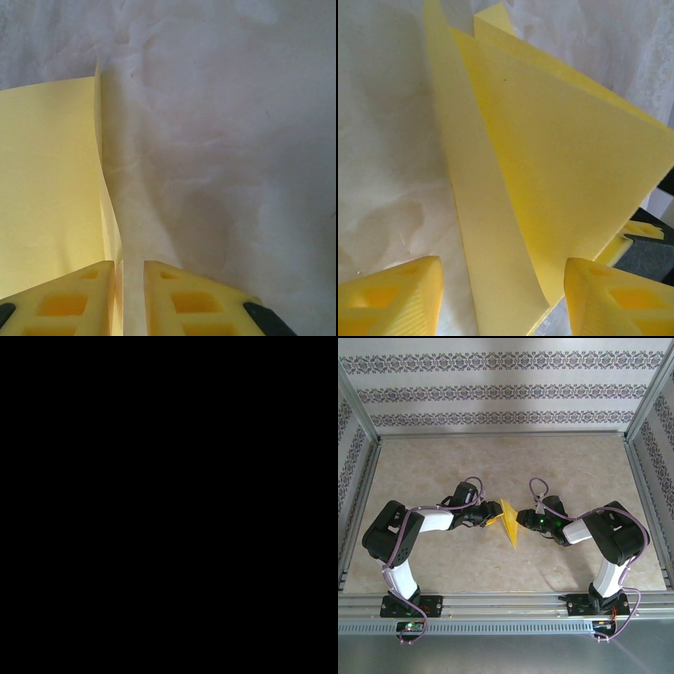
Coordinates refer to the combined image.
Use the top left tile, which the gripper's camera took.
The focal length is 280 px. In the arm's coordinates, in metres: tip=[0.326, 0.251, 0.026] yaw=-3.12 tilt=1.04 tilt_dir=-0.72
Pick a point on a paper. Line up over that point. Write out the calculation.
Paper: at (24, 189)
Where the gripper would land: (162, 269)
Offset right in the image ≈ -0.041 m
Offset up in the image ≈ 0.032 m
Image right, in the arm's axes = (cos(yaw), sin(yaw)) = (cos(-3.12), sin(-3.12)) = (-1.000, -0.022)
Image up, in the arm's axes = (-sin(yaw), cos(yaw)) = (0.022, -1.000)
Move = offset right × image right + offset up × image up = -0.041 × (-1.000, -0.022) + 0.032 × (0.022, -1.000) = (0.042, -0.031) m
New position = tip + move = (0.326, 0.251) + (0.042, -0.031) = (0.368, 0.220) m
Distance to move = √(0.042² + (-0.031)²) = 0.052 m
Lined up before moving (within 0.02 m)? 0.052 ≥ 0.02, so no
